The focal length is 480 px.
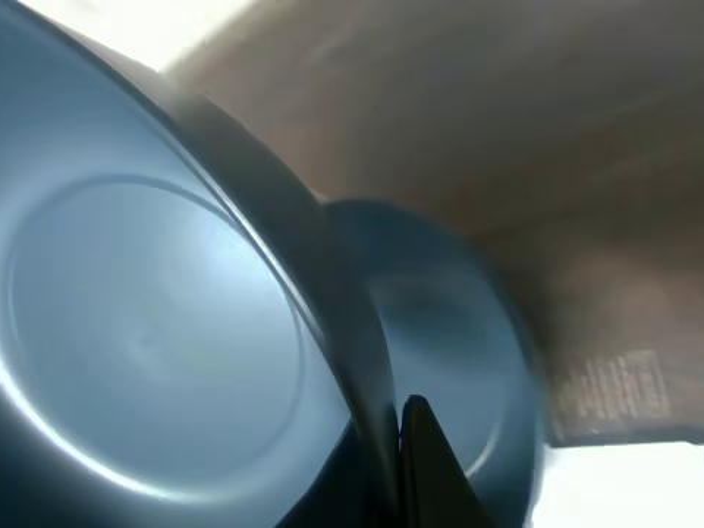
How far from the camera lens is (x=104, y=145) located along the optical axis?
0.122 metres

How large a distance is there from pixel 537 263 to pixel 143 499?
18.0cm

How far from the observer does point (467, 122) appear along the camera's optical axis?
0.821 ft

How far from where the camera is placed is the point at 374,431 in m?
0.072

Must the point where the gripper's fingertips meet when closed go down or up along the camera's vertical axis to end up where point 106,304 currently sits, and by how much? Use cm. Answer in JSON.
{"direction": "up", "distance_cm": 2.3}

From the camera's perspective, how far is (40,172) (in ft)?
0.421

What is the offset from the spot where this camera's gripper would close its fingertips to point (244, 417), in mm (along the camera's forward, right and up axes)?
(43, -38, -9)

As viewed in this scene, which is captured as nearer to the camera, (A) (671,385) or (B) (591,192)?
(A) (671,385)

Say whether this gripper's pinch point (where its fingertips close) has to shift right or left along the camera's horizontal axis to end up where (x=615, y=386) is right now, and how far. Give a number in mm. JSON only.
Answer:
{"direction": "right", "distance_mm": 103}

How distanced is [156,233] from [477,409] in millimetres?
161

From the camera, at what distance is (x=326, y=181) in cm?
30.6

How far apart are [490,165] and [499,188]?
14mm

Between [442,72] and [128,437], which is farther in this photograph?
[442,72]

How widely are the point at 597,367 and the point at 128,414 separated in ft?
0.584

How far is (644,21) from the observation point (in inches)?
7.93

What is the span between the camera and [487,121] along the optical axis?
0.243m

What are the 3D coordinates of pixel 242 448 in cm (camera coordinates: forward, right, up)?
(14.0, -3.1, -5.3)

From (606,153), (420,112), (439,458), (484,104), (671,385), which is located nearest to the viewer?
(439,458)

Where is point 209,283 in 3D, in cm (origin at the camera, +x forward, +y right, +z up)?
(13.0, -3.8, -0.5)

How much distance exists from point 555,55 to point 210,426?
8.75 inches

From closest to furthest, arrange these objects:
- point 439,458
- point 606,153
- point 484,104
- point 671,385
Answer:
point 439,458 → point 671,385 → point 606,153 → point 484,104

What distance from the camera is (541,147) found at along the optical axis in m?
0.223

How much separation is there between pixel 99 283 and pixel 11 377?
4.4cm

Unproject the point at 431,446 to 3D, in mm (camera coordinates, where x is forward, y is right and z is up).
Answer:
(72, 12, -28)

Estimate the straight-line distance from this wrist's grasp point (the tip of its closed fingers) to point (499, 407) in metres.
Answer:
0.138

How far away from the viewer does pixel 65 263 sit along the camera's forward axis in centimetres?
13.8

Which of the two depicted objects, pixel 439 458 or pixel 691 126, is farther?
pixel 691 126
